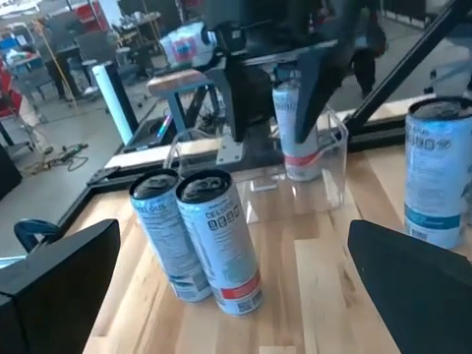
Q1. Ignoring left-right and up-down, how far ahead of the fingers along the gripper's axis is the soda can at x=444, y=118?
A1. 18.3 cm

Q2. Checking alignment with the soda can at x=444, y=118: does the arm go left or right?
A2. Right

